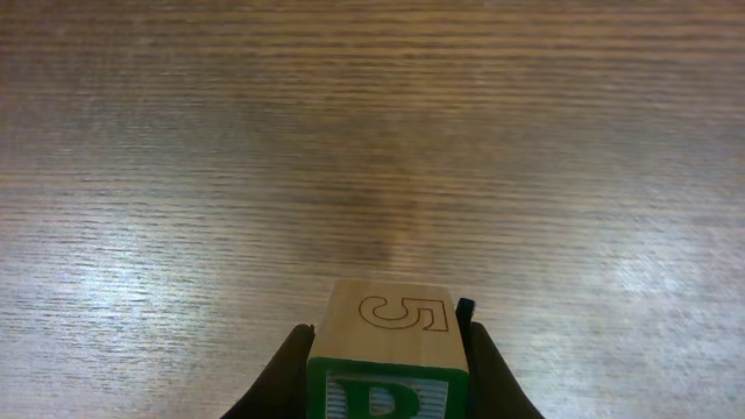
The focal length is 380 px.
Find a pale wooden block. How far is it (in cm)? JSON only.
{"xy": [387, 356], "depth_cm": 7.1}
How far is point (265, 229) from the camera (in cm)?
12.4
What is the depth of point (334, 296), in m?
0.090
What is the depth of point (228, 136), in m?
0.114
